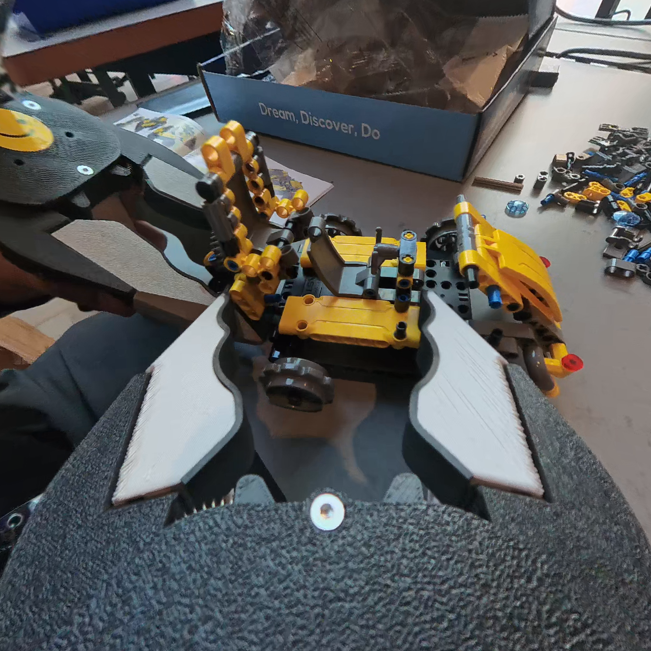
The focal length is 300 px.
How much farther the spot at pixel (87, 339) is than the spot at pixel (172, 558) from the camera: 10.1 in.
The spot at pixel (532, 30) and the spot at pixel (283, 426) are 15.9 in apart.
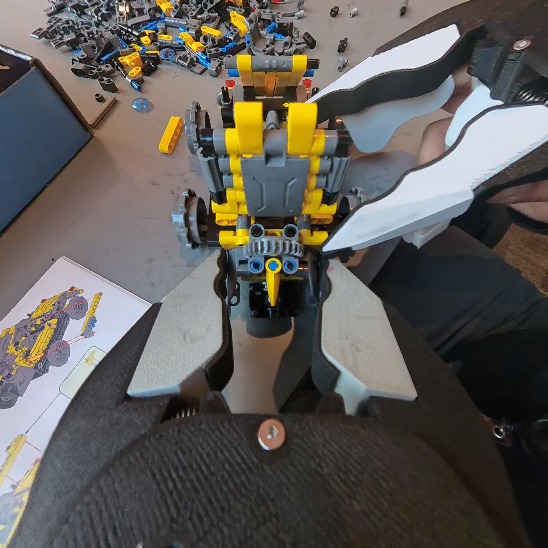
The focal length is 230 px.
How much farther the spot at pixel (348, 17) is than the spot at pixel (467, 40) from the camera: 6.1 in.
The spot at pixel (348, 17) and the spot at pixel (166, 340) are 15.8 in apart.
